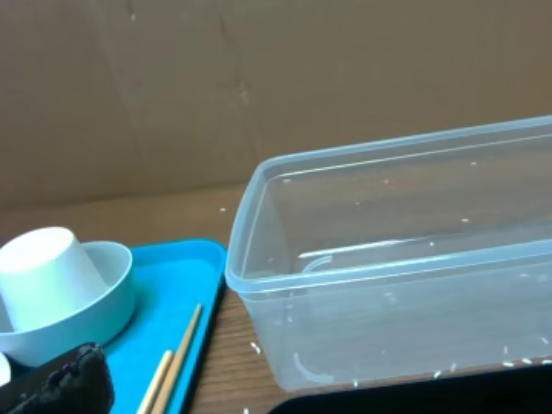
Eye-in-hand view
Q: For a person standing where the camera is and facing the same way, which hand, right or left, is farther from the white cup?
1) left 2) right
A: 2) right
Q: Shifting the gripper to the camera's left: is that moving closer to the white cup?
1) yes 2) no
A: 1) yes
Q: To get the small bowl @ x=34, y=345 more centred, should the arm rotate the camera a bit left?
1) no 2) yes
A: 2) yes
